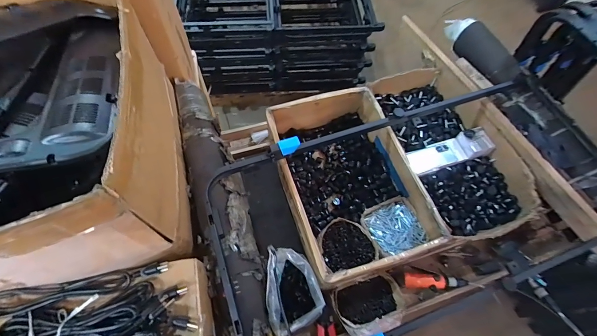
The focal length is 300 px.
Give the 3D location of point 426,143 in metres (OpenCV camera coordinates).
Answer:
(0.448, -0.085, 1.057)

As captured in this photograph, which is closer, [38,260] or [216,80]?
[38,260]

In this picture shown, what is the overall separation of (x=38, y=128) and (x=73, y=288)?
0.33 meters

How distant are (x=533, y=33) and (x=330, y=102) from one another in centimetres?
95.3

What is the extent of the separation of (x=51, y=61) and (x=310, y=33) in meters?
1.32

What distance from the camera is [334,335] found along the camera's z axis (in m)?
0.79

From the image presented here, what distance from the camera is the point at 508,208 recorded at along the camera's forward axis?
906 millimetres

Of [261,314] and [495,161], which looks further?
[495,161]

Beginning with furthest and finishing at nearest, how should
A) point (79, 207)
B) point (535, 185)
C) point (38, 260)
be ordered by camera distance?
point (535, 185) > point (38, 260) > point (79, 207)

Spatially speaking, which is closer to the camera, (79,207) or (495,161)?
(79,207)

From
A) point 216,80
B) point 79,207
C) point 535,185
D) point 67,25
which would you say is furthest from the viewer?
point 216,80

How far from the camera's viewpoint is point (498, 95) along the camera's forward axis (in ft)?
3.58

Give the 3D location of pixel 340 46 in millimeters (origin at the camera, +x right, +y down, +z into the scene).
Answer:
(245, -709, 1763)

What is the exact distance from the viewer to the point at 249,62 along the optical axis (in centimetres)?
169.7

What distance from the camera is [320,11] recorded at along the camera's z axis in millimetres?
2239

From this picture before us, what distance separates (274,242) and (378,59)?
6.460 feet

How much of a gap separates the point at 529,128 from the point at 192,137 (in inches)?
39.31

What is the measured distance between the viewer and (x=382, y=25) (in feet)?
5.13

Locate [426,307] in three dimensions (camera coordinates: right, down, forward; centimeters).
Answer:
(37.1, 40.4, 87.5)

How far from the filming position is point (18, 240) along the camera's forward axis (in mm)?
390

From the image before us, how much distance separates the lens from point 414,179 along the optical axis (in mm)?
836

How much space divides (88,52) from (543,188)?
117.2 cm

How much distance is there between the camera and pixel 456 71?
1.06 m
